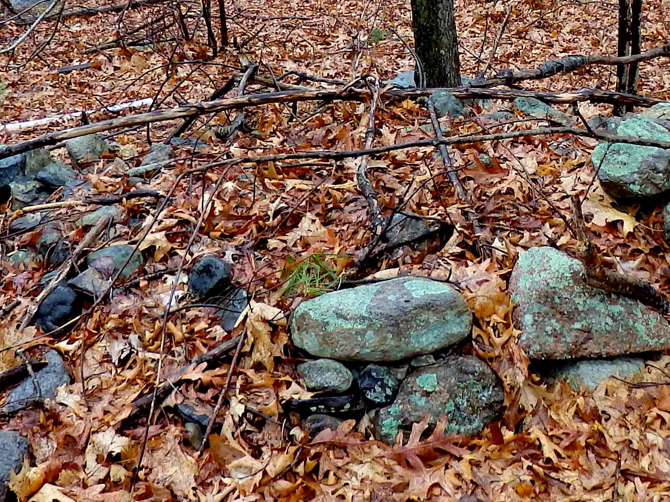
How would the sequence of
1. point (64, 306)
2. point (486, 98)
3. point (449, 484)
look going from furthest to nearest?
point (486, 98) > point (64, 306) > point (449, 484)

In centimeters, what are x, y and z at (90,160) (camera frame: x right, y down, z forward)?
(-183, -70, 606)

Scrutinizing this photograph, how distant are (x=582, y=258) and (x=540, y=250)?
28 cm

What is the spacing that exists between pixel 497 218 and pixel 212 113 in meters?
2.64

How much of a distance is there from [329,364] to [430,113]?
2129mm

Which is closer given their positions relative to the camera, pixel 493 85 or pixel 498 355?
pixel 498 355

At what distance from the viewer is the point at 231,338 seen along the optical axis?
4.11 meters

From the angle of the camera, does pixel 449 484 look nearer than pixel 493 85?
Yes

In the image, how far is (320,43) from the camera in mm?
10032

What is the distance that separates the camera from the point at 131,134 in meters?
7.12

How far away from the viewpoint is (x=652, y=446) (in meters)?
3.52

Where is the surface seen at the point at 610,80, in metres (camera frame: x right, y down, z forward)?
(3.05, -1.89, 8.24)

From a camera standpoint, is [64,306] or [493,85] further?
[493,85]

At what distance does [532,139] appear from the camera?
17.4 ft

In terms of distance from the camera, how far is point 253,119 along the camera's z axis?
6.10m

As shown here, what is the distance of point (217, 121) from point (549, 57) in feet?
14.7

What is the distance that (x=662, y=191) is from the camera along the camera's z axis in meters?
4.31

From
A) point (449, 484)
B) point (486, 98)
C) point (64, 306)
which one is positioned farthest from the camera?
point (486, 98)

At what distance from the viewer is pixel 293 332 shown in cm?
401

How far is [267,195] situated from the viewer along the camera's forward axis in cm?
505

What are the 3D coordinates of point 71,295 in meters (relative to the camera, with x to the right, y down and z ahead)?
(-1.44, 0.24, 4.46)

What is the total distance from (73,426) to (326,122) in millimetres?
3002

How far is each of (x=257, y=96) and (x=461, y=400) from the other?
289 cm
